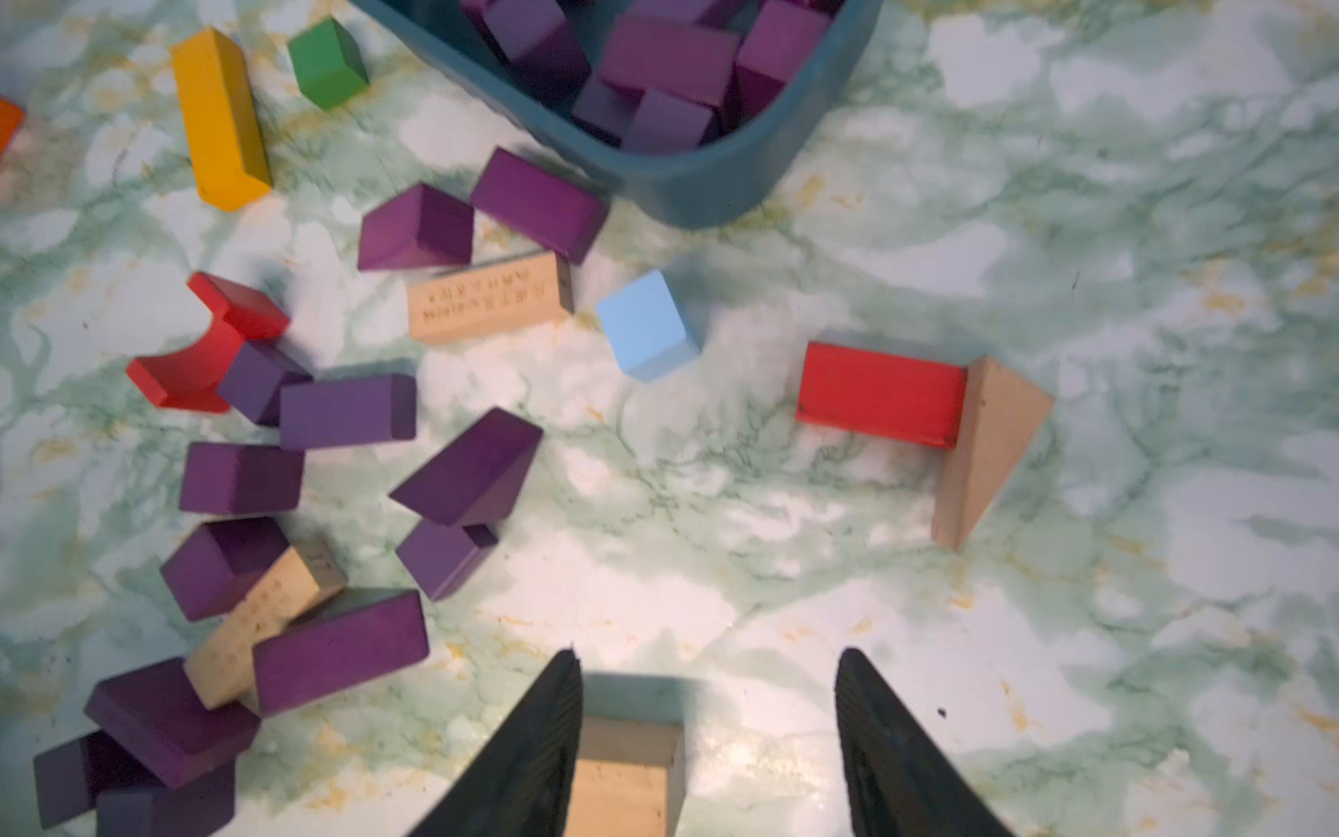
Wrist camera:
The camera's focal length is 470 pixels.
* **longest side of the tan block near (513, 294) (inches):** 3
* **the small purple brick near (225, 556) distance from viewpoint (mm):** 200
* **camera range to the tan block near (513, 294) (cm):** 21
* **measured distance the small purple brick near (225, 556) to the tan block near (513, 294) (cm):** 16
